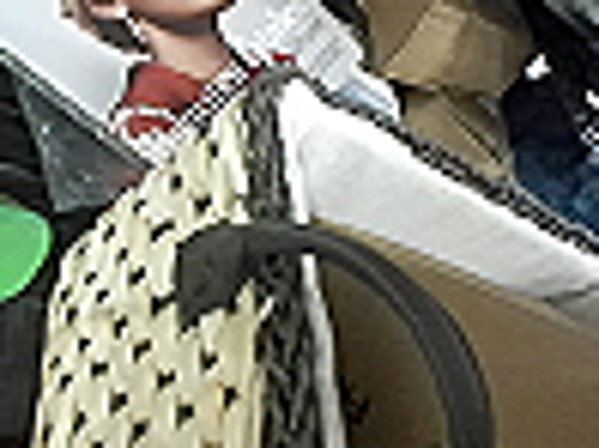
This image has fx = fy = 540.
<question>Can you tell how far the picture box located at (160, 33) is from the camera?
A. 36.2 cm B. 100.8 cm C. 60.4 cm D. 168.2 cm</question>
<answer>A</answer>
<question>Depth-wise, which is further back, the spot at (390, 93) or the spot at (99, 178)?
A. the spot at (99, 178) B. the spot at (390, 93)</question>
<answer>B</answer>
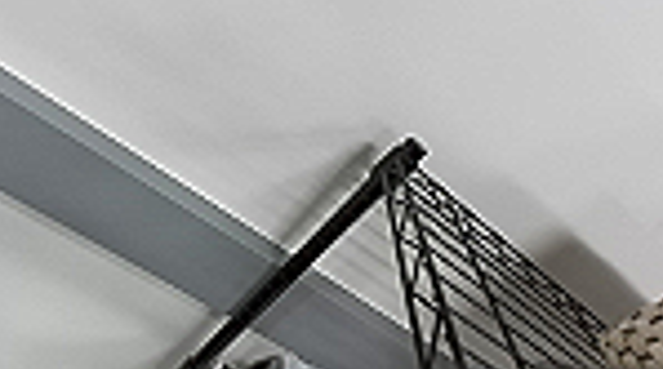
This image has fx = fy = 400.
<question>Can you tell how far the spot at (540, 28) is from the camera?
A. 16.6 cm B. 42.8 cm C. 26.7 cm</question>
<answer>B</answer>
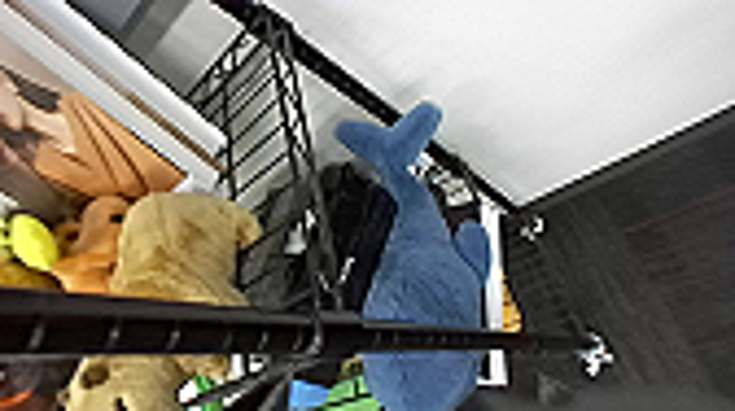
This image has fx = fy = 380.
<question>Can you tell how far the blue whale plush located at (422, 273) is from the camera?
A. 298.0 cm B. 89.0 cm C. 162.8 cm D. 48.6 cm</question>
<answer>D</answer>
